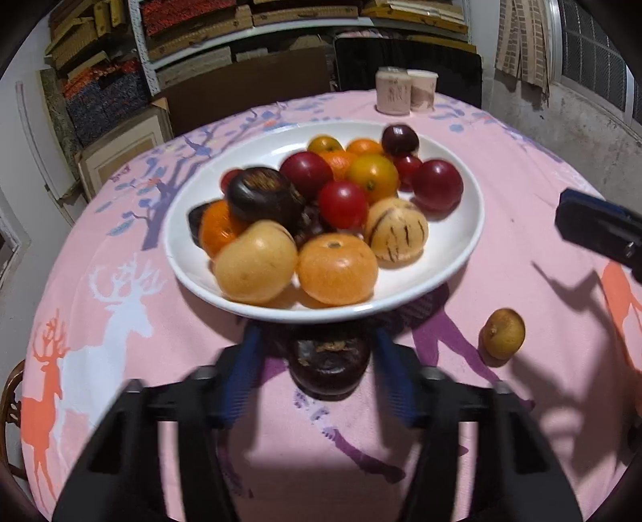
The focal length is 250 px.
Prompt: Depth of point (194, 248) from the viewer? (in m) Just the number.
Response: 0.170

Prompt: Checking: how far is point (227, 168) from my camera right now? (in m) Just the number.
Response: 0.237

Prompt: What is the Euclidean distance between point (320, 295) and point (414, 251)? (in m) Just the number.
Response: 0.064

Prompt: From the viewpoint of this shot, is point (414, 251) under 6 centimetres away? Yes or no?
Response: no

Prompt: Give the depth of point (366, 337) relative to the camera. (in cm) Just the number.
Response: 11.5

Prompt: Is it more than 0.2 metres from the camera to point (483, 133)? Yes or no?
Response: yes

